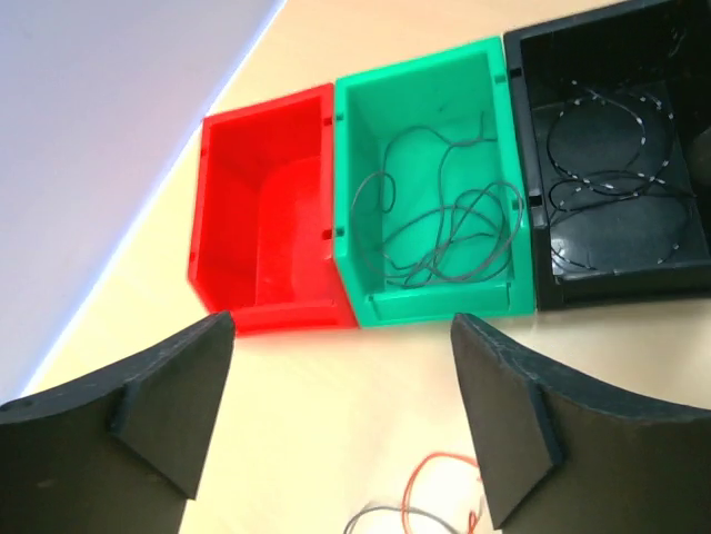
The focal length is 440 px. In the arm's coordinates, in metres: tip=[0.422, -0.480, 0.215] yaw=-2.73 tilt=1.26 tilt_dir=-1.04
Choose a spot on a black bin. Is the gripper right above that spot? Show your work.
Black bin: pixel (611, 82)
Going straight down, the gripper lands at: (441, 377)
Error right in the picture ≈ 0.144 m
Error up in the picture ≈ 0.201 m
Picture right, in the arm's axes = (cos(yaw), sin(yaw)) = (cos(-2.73), sin(-2.73)) = (-0.916, -0.400)
Picture up, in the arm's axes = (-sin(yaw), cos(yaw)) = (0.400, -0.916)
Move = error right × picture right + error up × picture up = 0.144 × (-0.916, -0.400) + 0.201 × (0.400, -0.916) = (-0.052, -0.242) m
Goal = tip + move = (0.422, -0.480) + (-0.052, -0.242) = (0.370, -0.722) m
Distance to move = √((-0.052)² + (-0.242)²) = 0.248 m
Lined up (within 0.02 m)? 0.248 ≥ 0.02, so no
